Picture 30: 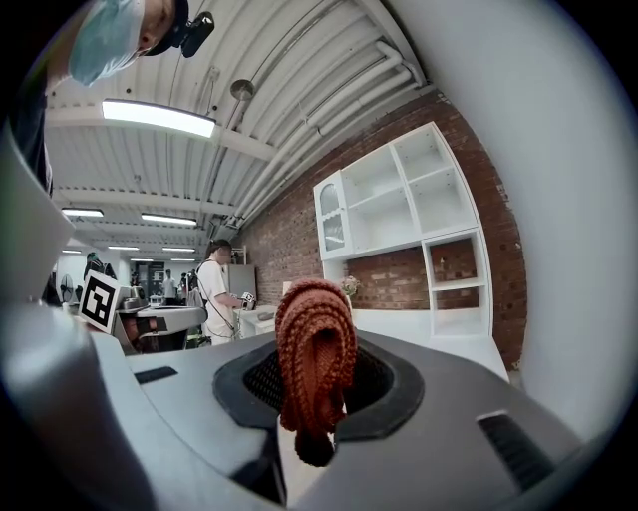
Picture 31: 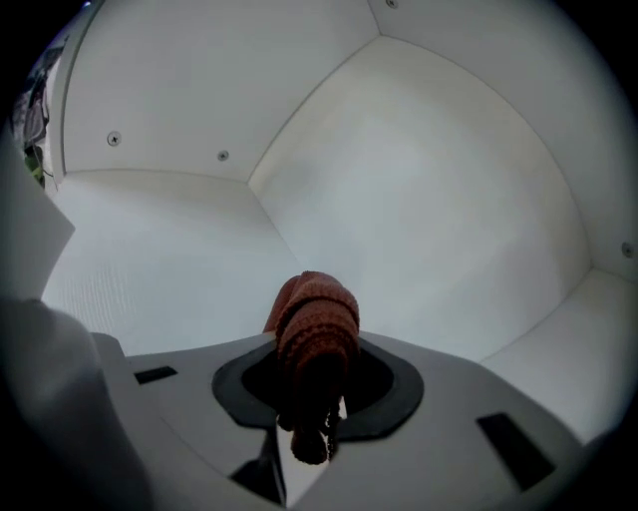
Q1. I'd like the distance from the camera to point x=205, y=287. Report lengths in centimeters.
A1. 10 centimetres

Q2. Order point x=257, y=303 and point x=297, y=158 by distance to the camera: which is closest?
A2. point x=257, y=303

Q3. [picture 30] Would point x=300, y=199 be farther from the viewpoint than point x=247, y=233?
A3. no

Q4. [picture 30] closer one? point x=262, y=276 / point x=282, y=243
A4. point x=282, y=243

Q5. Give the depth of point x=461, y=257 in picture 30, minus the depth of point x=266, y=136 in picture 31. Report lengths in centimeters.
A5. 59 centimetres

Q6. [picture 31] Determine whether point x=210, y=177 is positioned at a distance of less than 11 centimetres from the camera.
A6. no

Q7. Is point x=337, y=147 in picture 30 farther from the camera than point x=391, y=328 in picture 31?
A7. yes

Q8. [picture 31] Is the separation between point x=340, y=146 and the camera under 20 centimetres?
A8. yes

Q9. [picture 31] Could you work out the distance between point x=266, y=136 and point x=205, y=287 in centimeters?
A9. 19 centimetres

